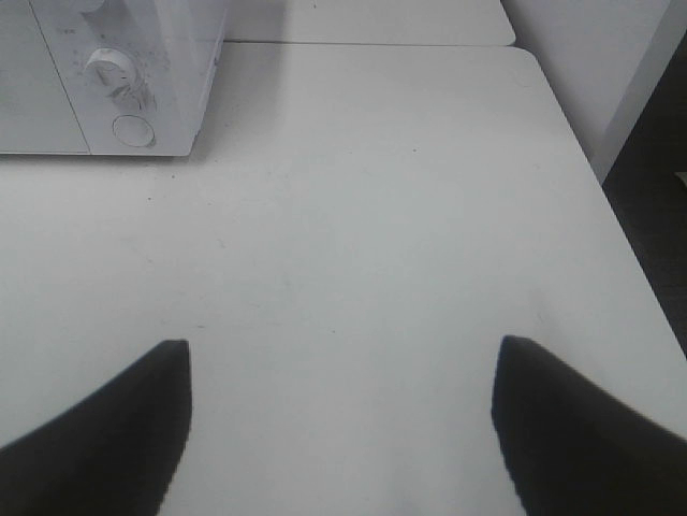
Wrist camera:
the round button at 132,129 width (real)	0.036 metres
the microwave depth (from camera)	0.430 metres
